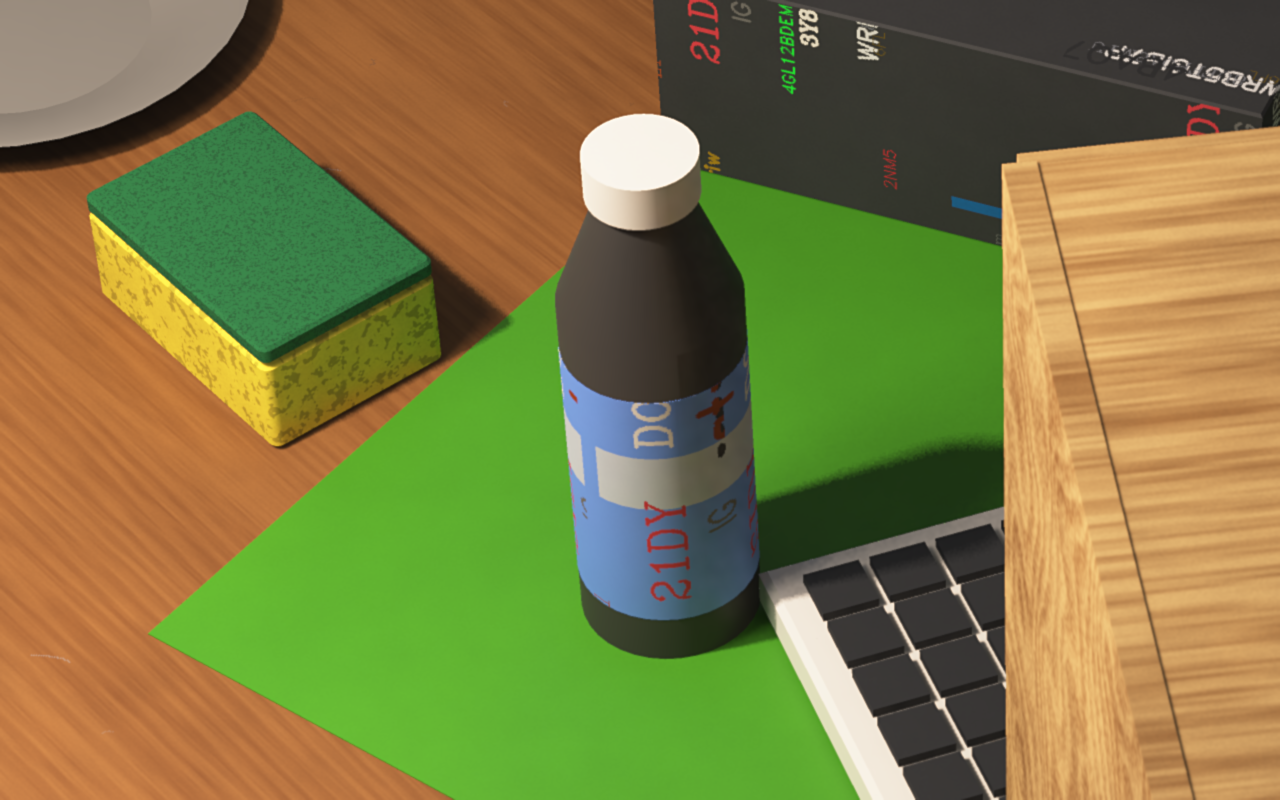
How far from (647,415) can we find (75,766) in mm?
184

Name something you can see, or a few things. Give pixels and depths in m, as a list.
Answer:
- bottle (657, 401): 1.270 m

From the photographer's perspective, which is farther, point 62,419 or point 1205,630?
point 62,419

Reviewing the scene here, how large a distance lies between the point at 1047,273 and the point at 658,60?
1.396ft

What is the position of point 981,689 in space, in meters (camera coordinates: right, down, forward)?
(0.089, 0.076, 1.296)

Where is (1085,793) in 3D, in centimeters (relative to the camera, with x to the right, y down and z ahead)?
(9.4, 8.3, 104.6)

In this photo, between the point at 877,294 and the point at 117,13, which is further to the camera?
the point at 117,13

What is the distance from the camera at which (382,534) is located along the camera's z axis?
137.6 centimetres

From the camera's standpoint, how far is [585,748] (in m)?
1.311

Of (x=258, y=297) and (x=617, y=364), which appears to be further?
(x=258, y=297)

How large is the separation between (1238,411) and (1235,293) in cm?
3.7

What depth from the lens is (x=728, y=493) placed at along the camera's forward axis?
1302mm

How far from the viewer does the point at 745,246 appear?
1457 millimetres

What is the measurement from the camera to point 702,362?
4.155ft

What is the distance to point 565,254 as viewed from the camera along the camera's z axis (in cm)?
146.0

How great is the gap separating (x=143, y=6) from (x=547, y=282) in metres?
0.187

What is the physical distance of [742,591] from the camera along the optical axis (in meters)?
1.331

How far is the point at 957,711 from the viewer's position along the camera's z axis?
129.0 cm
